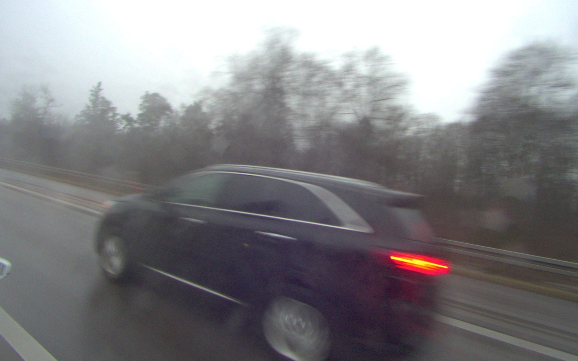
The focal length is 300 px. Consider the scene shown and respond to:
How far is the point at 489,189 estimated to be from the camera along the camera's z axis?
1208cm

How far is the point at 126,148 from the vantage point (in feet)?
81.6

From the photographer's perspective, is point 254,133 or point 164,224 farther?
point 254,133

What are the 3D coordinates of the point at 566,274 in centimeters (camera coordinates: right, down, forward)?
(626, 187, 673)

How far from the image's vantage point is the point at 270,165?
25.5 meters

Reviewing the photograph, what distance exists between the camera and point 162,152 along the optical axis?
825 inches

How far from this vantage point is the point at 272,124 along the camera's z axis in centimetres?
2453

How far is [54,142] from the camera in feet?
99.5

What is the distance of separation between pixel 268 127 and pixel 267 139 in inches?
109

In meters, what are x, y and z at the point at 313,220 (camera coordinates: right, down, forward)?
(0.23, 0.31, 2.99)

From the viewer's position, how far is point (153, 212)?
3.51 meters

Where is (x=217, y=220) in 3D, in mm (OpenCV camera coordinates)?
(-693, 290, 2817)

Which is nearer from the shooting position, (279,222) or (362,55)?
(362,55)

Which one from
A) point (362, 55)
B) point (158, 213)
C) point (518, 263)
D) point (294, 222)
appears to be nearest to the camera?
point (362, 55)

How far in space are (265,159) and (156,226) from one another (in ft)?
71.8

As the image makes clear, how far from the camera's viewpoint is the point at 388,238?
2.30 m

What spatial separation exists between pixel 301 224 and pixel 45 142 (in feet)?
121

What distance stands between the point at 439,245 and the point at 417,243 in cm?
16

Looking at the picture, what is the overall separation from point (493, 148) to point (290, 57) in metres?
43.9

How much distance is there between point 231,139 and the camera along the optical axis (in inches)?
843

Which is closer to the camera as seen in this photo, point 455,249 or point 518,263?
point 455,249

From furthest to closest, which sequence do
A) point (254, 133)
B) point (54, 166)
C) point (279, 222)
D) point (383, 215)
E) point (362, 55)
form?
1. point (54, 166)
2. point (254, 133)
3. point (279, 222)
4. point (383, 215)
5. point (362, 55)

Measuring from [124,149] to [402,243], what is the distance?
2726 centimetres
